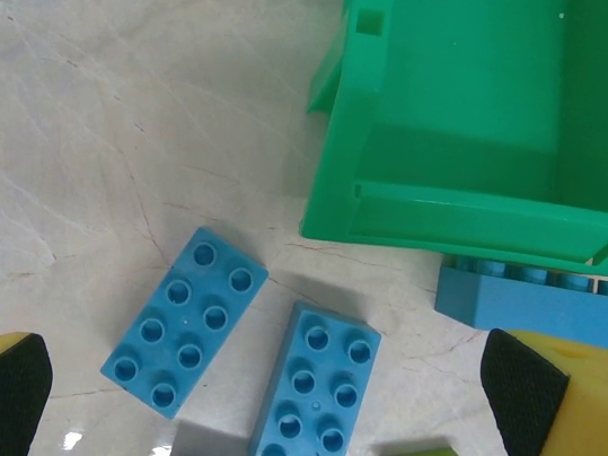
Q1. which one's farther from the fingertips, the green container near column 473, row 78 or the blue lego near column 164, row 352?
A1. The green container.

Q2. Which way, up or down in the image, would the blue brick near column 514, row 298 have to slide to end up at the green container near column 473, row 78?
A2. Up.

Q3. When the blue brick near column 514, row 298 is moved to the blue lego near column 164, row 352, does it go right or left in the photo?
A3. Left.

Q4. Is the gripper's fingertip position past the blue brick near column 514, row 298 after moving 2.3 centimeters forward? Return a boolean.
A4. False

